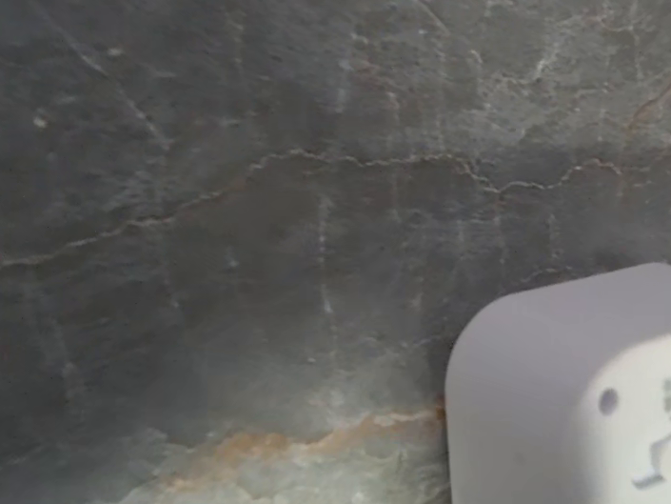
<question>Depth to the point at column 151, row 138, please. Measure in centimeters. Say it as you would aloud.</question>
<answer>twelve centimetres</answer>
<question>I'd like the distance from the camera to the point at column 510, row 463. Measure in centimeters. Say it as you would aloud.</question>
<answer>twelve centimetres</answer>
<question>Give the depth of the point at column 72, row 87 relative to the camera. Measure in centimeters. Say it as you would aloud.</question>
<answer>eleven centimetres</answer>
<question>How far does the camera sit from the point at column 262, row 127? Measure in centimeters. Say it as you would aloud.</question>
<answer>twelve centimetres</answer>
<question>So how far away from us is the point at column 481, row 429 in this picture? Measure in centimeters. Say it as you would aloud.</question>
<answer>thirteen centimetres</answer>
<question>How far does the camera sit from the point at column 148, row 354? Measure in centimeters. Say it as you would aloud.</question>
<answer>twelve centimetres</answer>
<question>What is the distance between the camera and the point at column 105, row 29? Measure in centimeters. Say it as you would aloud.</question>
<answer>twelve centimetres</answer>
